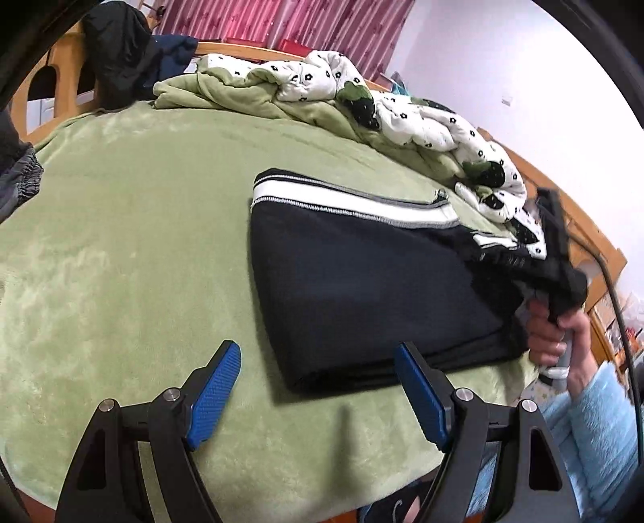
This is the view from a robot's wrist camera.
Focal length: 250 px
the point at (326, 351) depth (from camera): 14.4 centimeters.
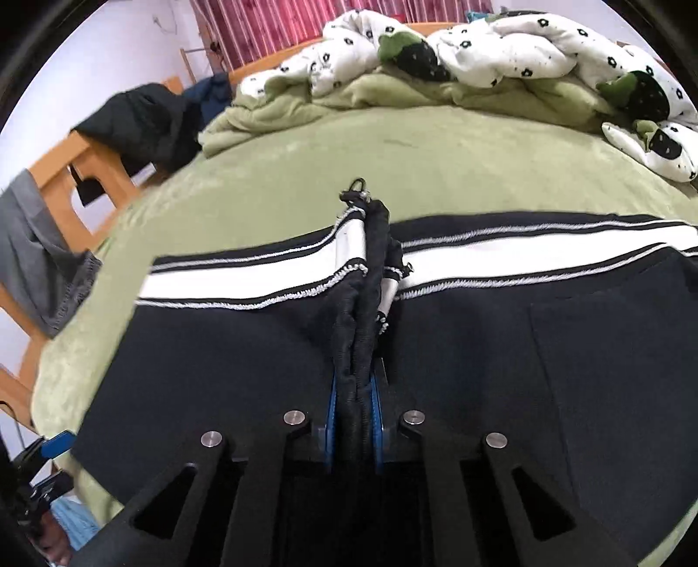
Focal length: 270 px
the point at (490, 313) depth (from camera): 14.5 centimeters.
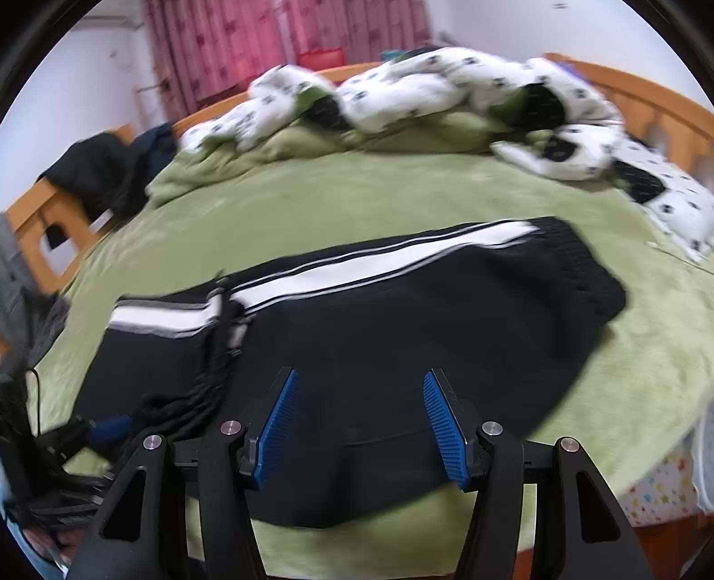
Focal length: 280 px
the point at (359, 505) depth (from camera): 14.0 centimeters.
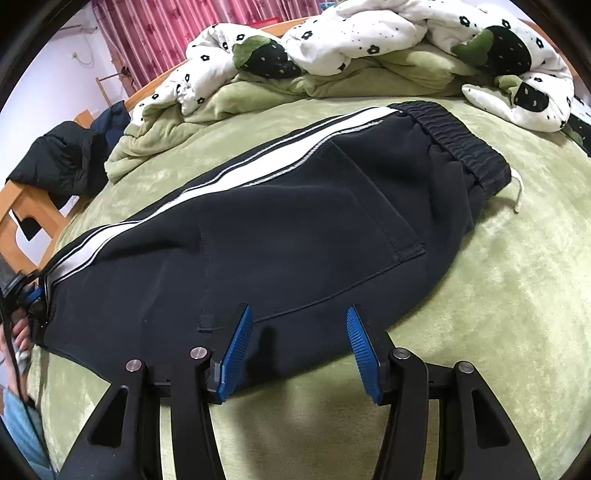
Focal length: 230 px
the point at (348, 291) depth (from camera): 14.2 centimeters.
